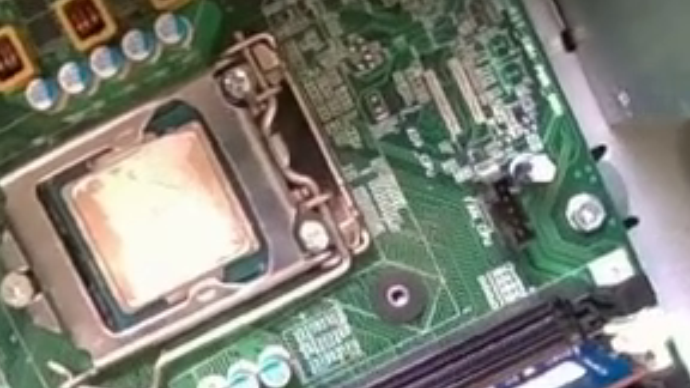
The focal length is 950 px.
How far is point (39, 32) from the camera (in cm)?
19.9
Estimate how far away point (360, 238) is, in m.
0.200
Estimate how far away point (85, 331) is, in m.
0.201
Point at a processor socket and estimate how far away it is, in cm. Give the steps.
Location: (192, 211)
Edge pixels: (27, 309), (323, 141)
Apparent span = √((323 - 27)² + (309 - 141)²) = 340 px
True span ≈ 7.3 cm
Depth = focal length × true span / apparent span = 950 × 7.3 / 340 = 20.4 cm
